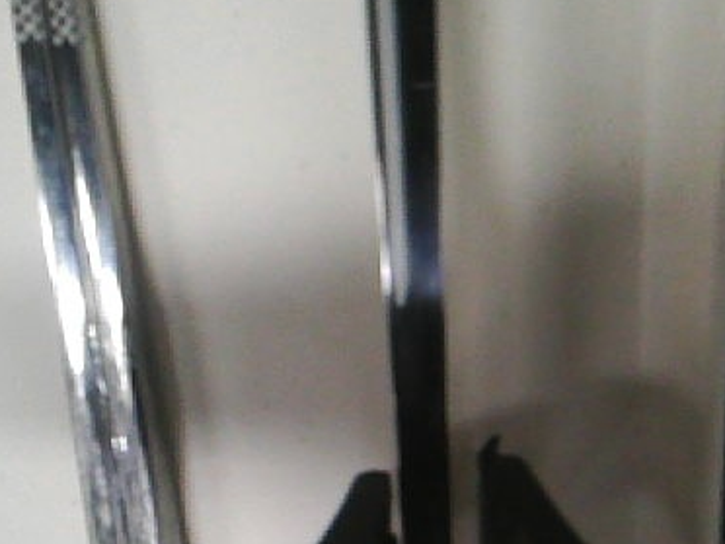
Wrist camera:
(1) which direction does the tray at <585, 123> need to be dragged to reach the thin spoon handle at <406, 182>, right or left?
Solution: Left
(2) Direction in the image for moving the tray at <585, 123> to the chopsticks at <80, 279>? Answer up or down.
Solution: Down
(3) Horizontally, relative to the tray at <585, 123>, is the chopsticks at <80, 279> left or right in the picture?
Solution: Left
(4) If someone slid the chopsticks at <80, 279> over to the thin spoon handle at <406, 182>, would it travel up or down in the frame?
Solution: Up
